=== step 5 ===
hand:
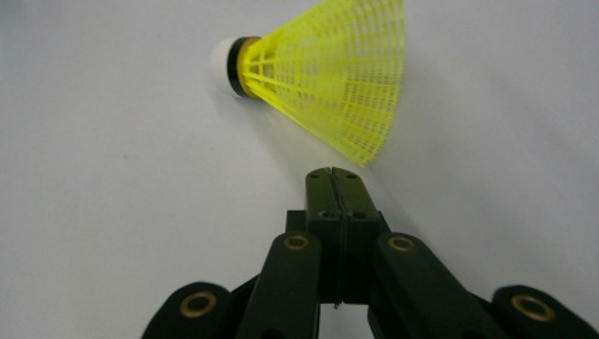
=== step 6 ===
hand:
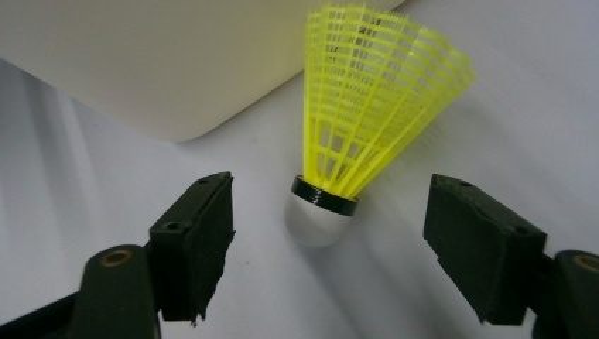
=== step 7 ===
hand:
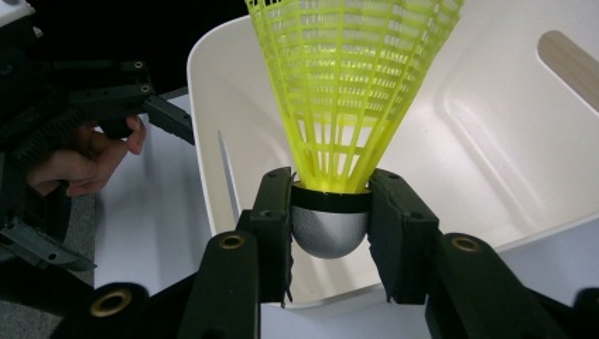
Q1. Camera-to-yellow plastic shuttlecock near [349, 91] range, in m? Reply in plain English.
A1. The yellow plastic shuttlecock near [349, 91] has a depth from the camera of 0.079 m.

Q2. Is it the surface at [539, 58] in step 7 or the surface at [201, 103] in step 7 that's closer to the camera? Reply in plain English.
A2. From the camera's viewpoint, the closer of the surface at [539, 58] in step 7 and the surface at [201, 103] in step 7 is the surface at [201, 103] in step 7.

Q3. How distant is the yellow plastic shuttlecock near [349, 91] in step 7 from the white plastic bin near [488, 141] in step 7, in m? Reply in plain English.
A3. In the real scene, the white plastic bin near [488, 141] in step 7 and the yellow plastic shuttlecock near [349, 91] in step 7 are separated by 0.274 m, point to point.

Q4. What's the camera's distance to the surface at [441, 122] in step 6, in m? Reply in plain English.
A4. The surface at [441, 122] in step 6 is at a depth of 0.137 m.

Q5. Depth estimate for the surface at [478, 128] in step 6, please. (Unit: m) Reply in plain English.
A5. The distance from the camera to the surface at [478, 128] in step 6 is 0.132 m.

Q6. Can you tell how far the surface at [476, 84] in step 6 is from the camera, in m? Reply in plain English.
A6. In camera coordinates, the surface at [476, 84] in step 6 has a depth of 0.138 m.

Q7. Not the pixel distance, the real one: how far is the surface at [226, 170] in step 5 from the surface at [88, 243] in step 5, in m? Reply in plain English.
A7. Straight-line distance, the surface at [226, 170] in step 5 to the surface at [88, 243] in step 5: 0.070 m.

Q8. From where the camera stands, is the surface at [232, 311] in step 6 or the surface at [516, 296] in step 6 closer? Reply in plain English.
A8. Comparing how far the surface at [232, 311] in step 6 and the surface at [516, 296] in step 6 are from the camera, the nearer is the surface at [516, 296] in step 6.

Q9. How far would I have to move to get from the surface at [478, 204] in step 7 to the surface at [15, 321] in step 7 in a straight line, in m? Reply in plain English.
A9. From the surface at [478, 204] in step 7 to the surface at [15, 321] in step 7 it is 1.111 m.

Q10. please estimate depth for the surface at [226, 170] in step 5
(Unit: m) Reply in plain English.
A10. The z-distance from the camera to the surface at [226, 170] in step 5 is 0.140 m.

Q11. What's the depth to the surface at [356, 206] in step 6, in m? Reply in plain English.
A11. The distance between the lens and the surface at [356, 206] in step 6 is 0.134 m.

